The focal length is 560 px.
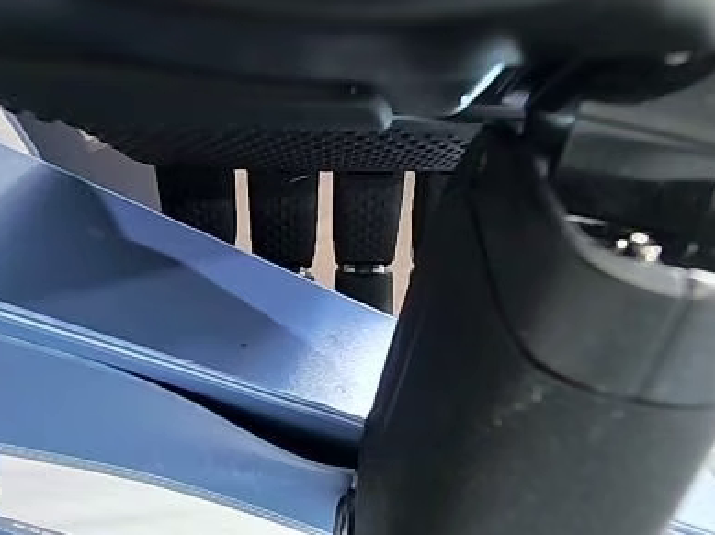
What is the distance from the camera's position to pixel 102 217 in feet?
0.377

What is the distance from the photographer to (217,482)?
10.5 cm

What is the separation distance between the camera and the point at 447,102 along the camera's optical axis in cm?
6.1

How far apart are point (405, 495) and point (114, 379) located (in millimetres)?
50

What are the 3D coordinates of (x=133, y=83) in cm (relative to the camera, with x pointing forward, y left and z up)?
(6.1, 2.5, 2.0)

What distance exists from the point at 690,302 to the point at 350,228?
0.330ft

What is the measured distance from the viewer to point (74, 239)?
0.105 m

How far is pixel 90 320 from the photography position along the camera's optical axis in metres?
0.089

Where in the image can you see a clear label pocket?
(146, 528)

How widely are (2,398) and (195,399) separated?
0.032 metres

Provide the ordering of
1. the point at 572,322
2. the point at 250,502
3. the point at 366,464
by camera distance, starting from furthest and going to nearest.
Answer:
the point at 250,502 → the point at 366,464 → the point at 572,322

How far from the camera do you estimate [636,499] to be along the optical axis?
0.067 metres

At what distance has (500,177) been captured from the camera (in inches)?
2.38

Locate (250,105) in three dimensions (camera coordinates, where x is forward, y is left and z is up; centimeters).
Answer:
(6.3, 1.2, 1.8)

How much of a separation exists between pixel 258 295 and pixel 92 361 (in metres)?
0.038

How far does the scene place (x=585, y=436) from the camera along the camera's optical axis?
61 mm

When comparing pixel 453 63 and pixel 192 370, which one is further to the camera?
pixel 192 370

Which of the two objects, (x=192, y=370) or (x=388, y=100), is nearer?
(x=388, y=100)
